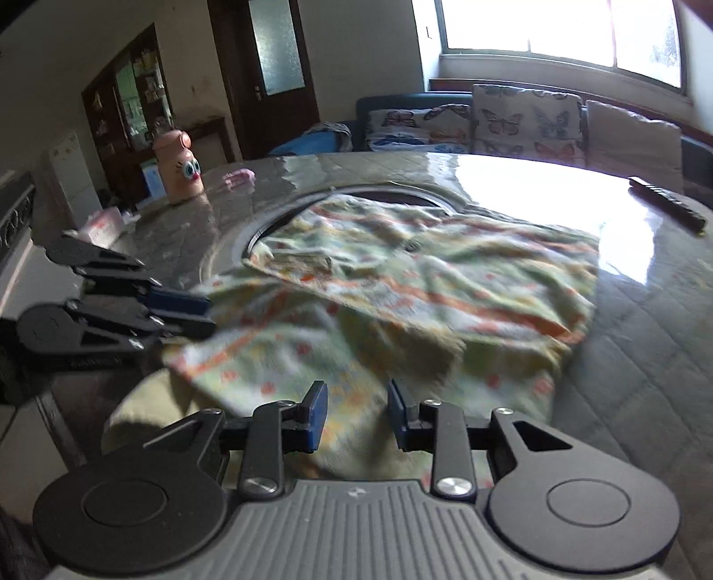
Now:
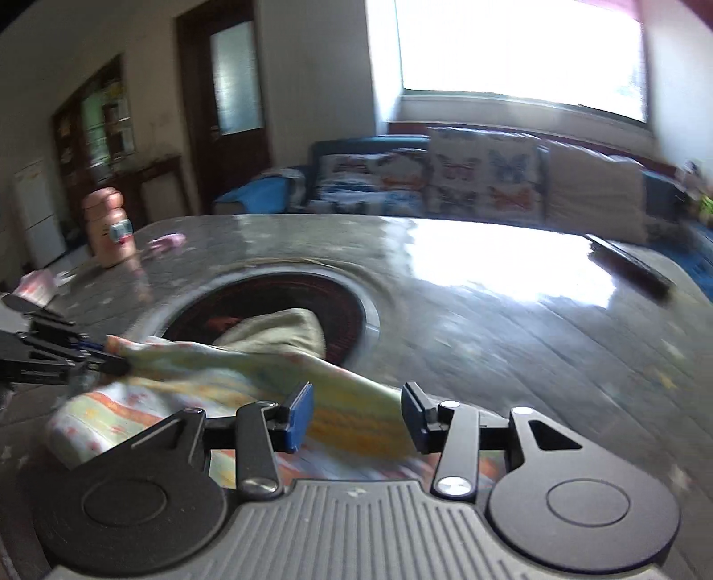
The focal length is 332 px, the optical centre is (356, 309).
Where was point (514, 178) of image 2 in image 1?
[557, 134]
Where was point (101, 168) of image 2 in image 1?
[140, 136]
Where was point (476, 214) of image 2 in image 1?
hidden
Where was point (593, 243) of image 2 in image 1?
[634, 183]
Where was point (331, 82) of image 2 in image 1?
[373, 41]
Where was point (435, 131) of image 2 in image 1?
[479, 87]
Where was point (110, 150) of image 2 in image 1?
[147, 118]
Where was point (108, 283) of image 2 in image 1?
[184, 213]
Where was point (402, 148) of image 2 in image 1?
[447, 103]
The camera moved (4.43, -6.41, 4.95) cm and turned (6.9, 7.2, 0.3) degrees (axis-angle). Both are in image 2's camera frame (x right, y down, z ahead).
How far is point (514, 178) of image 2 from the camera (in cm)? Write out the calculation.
Match in image 1: (557, 134)
Lens distortion: too large to triangulate
Depth: about 143.3 cm
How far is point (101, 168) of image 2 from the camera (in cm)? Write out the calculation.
Match in image 1: (140, 136)
Lens distortion: too large to triangulate
Depth: about 320.3 cm
